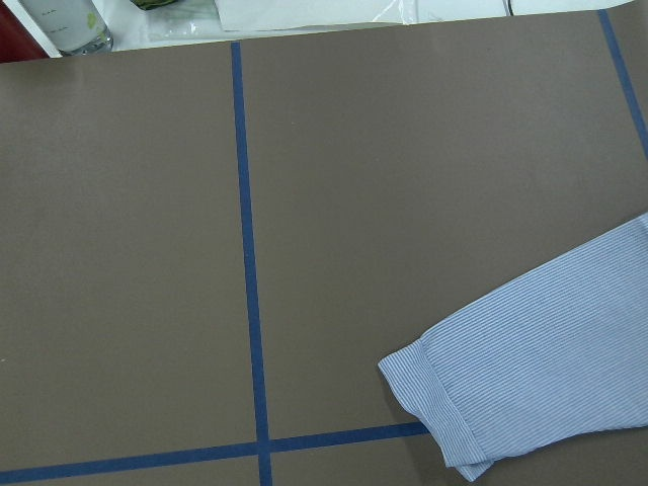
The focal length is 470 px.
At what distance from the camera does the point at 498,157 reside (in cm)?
46.6

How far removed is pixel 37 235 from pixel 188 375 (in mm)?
198

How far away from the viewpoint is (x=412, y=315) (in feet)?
1.389

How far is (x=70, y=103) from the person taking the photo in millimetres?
481

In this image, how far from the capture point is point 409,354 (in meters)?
0.407

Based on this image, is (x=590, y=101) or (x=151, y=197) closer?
(x=151, y=197)

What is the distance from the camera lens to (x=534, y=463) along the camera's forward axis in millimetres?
391

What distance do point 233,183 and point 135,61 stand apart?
17.8 centimetres

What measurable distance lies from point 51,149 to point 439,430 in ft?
1.473

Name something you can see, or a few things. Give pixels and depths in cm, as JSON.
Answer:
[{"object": "bottle", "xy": [65, 25], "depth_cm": 55.2}]

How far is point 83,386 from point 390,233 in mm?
303

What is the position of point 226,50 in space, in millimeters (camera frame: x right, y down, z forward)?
(-104, -208, 499)

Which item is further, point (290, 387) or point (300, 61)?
point (300, 61)

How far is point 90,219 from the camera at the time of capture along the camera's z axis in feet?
1.466

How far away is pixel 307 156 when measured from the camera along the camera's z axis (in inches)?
18.33

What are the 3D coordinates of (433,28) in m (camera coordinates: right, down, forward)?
(0.118, -0.234, 0.508)

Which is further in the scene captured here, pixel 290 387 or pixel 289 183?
pixel 289 183

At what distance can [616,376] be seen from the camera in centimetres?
40.9
